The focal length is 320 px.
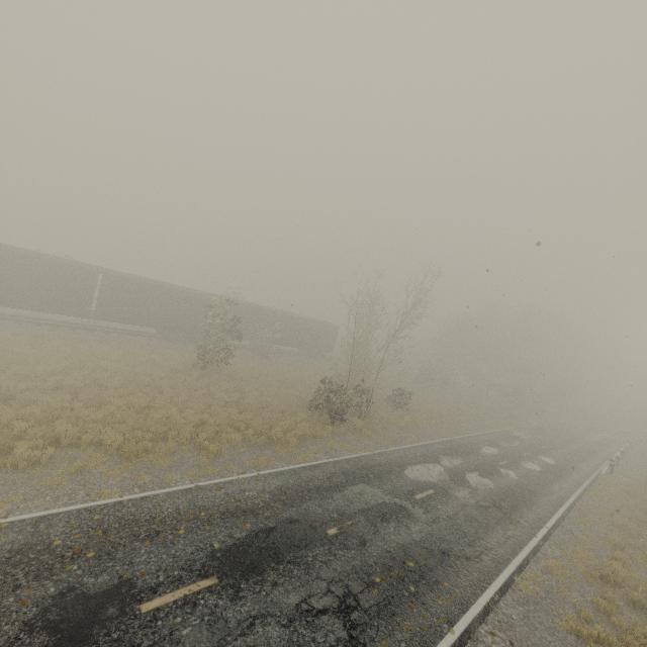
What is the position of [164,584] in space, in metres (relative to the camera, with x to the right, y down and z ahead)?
(-3.31, 5.44, 6.73)

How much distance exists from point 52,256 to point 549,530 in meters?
33.0

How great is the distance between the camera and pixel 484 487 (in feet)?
52.4

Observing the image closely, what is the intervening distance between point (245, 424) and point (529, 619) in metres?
12.7

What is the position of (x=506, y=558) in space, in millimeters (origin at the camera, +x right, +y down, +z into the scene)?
(6195, 7935, 10922)

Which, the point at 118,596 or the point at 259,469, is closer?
the point at 118,596

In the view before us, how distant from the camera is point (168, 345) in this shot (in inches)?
1110

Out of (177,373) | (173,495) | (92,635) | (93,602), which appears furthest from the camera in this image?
(177,373)

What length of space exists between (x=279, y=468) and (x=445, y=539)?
6367 millimetres

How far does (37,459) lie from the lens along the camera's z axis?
9.70 metres

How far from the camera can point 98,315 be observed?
24531 millimetres

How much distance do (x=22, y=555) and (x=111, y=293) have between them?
21963mm

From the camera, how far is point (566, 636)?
8.55 meters

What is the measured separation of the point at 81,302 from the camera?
2364 cm

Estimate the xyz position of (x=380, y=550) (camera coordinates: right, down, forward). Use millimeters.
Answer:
(1681, 6681, 9523)

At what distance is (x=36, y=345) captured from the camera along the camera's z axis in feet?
65.4

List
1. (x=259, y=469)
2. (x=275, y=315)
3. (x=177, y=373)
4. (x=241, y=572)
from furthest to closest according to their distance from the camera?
(x=275, y=315)
(x=177, y=373)
(x=259, y=469)
(x=241, y=572)

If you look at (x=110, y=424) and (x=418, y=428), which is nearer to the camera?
(x=110, y=424)

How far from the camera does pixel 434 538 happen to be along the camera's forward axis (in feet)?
35.5

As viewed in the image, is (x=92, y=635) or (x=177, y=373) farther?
(x=177, y=373)

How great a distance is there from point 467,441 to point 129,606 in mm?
22701

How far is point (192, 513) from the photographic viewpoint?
9055 mm
